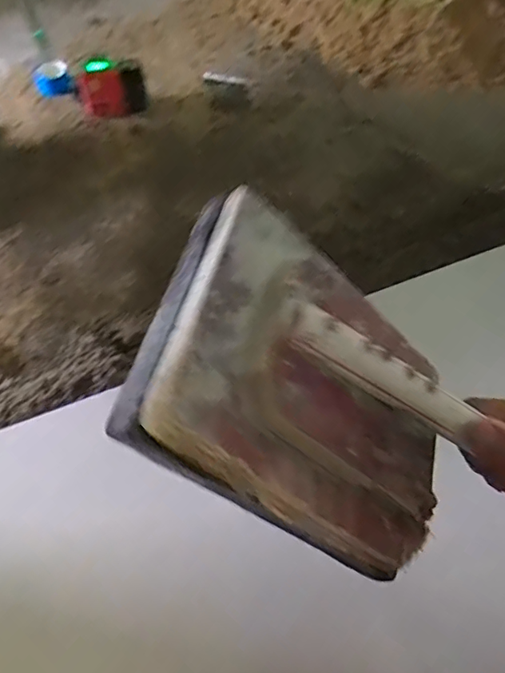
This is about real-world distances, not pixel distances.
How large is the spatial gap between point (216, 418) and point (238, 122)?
0.99 meters

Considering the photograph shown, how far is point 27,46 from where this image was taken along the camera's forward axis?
1.30 meters

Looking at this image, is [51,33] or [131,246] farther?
[51,33]

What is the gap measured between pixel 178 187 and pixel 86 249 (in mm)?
235

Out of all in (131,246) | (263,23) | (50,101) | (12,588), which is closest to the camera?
(12,588)

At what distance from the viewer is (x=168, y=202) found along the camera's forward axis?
1.07 m

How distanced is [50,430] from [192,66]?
3.052 ft

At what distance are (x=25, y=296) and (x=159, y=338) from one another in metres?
0.71

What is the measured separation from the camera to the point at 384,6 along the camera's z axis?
1.23 m

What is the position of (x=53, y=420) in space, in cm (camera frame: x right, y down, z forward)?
(-25.3, 10.7, 66.0)

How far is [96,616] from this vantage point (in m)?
0.72

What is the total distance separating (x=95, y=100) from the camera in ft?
3.56

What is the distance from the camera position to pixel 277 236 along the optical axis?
0.31 m

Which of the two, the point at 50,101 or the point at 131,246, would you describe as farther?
the point at 50,101

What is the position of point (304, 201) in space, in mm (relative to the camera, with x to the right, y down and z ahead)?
(110, -286, 1096)

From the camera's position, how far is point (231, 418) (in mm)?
250

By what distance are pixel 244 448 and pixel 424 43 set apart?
1.25 metres

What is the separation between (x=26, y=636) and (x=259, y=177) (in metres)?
0.92

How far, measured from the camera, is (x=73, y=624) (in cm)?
72.6

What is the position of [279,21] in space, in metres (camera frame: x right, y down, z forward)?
(0.066, -0.778, 1.286)

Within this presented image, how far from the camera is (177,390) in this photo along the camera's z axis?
232 millimetres

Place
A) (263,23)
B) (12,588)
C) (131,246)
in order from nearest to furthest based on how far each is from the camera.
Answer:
(12,588) → (131,246) → (263,23)

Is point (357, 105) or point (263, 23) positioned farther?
point (263, 23)
